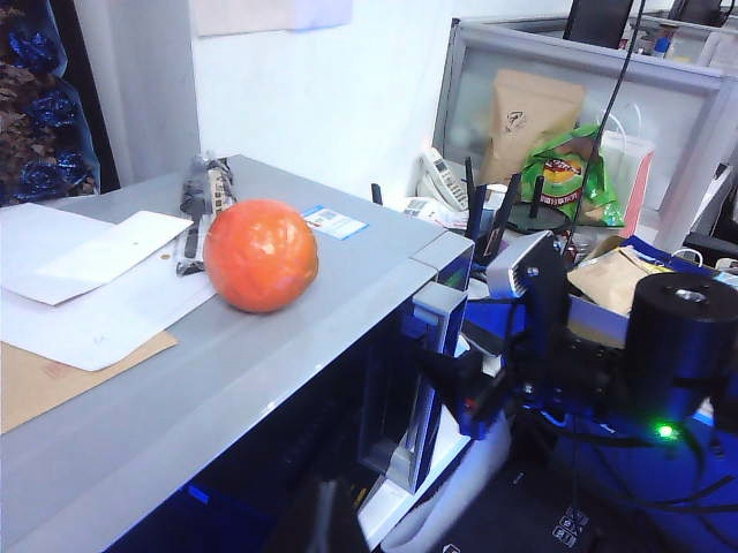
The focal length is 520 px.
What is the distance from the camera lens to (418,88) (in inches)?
41.39

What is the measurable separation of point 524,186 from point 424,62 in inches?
12.31

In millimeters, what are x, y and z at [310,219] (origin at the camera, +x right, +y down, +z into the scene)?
(-66, -56, 503)

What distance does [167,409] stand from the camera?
0.292 m

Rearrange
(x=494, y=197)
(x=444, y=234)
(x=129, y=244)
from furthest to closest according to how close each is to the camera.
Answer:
1. (x=494, y=197)
2. (x=444, y=234)
3. (x=129, y=244)

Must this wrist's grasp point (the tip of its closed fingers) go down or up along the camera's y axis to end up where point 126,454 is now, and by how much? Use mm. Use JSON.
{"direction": "down", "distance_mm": 51}

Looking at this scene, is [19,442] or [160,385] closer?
[19,442]

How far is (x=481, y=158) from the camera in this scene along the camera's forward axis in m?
1.289

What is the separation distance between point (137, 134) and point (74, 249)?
17.33 inches

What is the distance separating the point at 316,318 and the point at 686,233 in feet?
3.148

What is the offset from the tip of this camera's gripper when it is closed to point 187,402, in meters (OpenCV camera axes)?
(-0.099, 0.033, 0.202)

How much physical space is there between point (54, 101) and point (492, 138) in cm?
82.7

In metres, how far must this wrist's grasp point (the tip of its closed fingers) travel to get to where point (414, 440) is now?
0.457

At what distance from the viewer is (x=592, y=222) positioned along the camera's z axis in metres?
1.033

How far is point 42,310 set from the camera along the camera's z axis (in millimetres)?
346

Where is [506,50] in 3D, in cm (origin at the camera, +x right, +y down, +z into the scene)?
(28.5, -51.0, 117.5)

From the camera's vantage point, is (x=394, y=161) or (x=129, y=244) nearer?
(x=129, y=244)

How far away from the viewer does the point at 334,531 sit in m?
0.079

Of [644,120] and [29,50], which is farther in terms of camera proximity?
[644,120]

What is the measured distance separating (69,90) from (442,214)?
2.246 ft

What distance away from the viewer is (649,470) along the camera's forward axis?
31.17 inches

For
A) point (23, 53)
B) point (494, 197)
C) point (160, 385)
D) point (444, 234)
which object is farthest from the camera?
point (494, 197)

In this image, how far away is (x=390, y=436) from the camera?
1.784ft

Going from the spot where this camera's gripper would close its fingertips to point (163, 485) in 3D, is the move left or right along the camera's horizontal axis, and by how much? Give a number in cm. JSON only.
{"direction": "left", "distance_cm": 9.5}

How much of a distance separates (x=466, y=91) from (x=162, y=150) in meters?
0.782

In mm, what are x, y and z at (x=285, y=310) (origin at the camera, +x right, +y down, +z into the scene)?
(-68, 24, 378)

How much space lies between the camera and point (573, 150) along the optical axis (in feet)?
3.293
